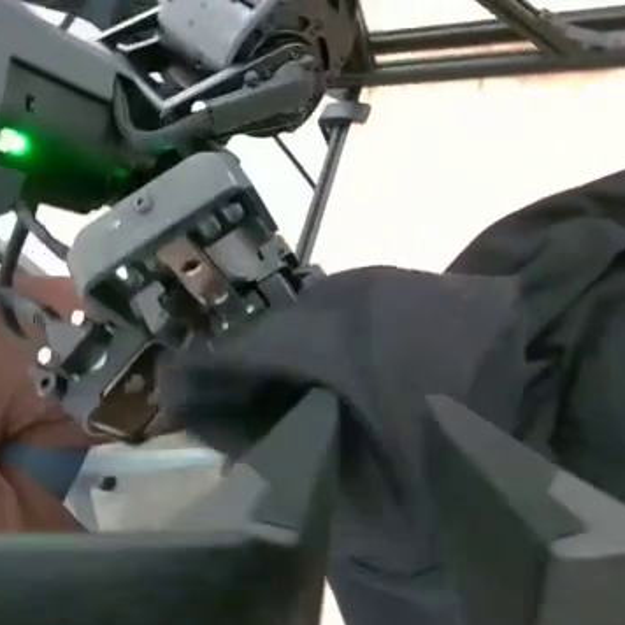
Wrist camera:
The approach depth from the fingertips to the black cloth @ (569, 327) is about 27.9 cm.
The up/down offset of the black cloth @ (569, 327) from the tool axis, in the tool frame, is 8.9 cm down.
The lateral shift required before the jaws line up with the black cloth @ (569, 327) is 16.0 cm right.
